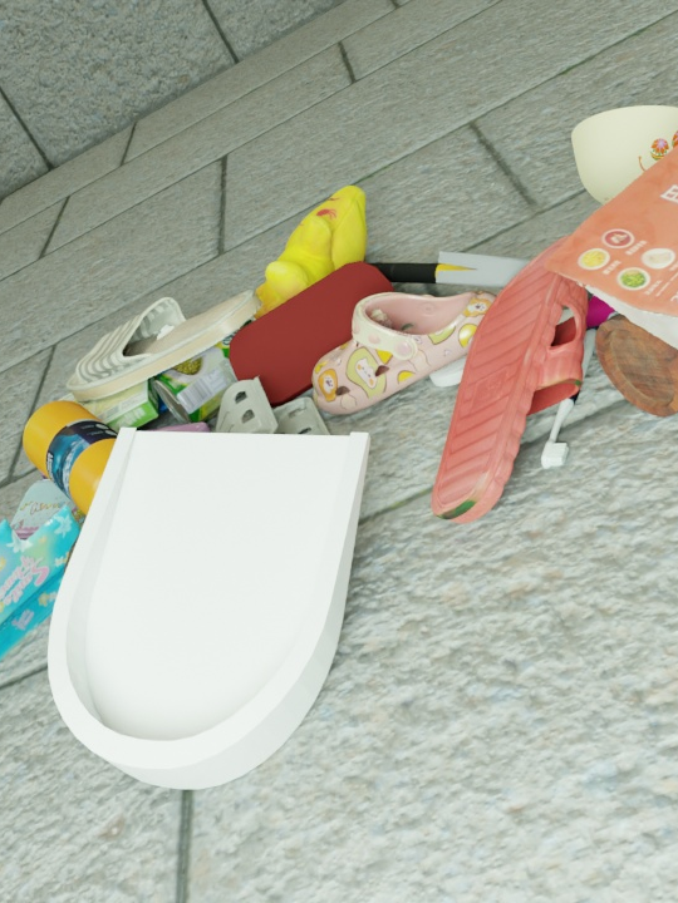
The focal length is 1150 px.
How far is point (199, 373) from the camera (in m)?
1.15
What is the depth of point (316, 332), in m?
1.10
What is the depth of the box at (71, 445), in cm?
115.3
